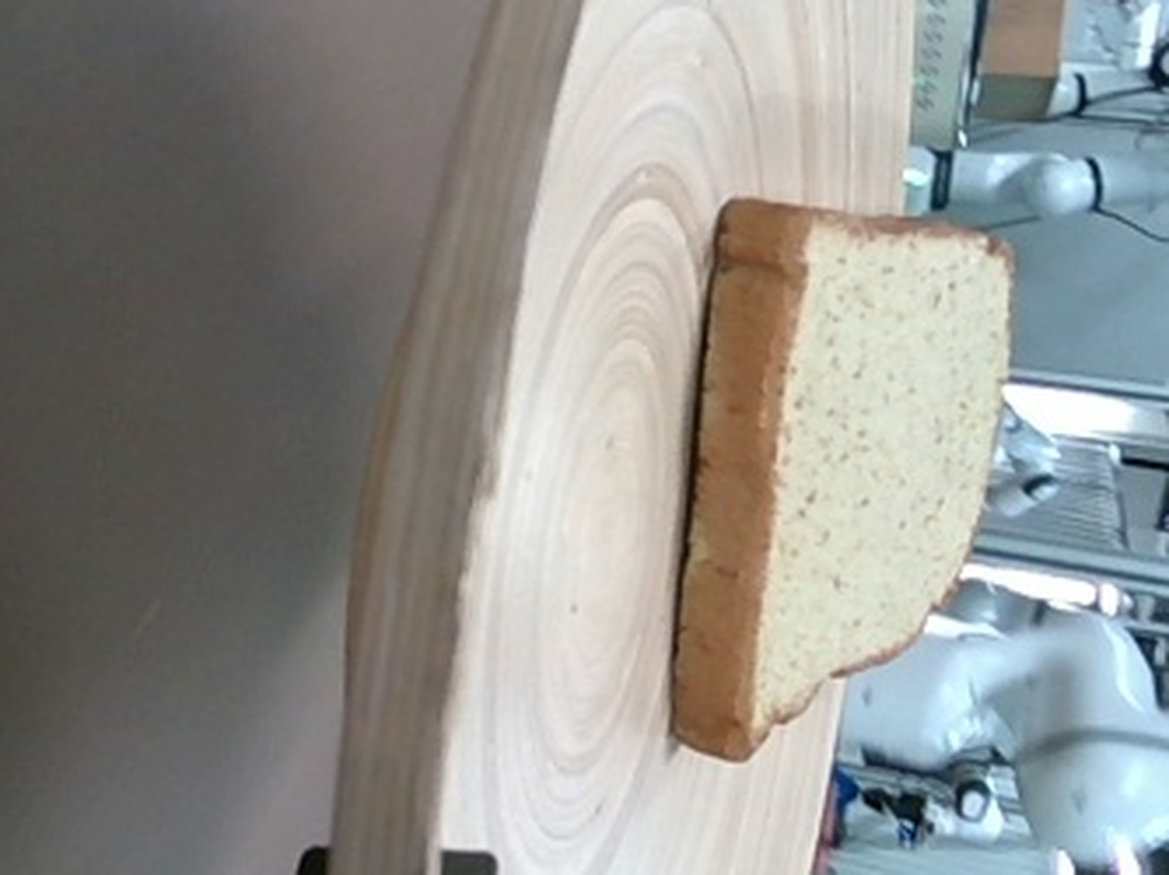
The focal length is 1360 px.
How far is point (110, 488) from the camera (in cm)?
33.9
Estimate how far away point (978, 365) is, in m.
0.300
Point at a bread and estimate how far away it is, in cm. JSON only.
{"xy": [862, 330], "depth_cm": 25.8}
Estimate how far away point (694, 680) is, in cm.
26.5
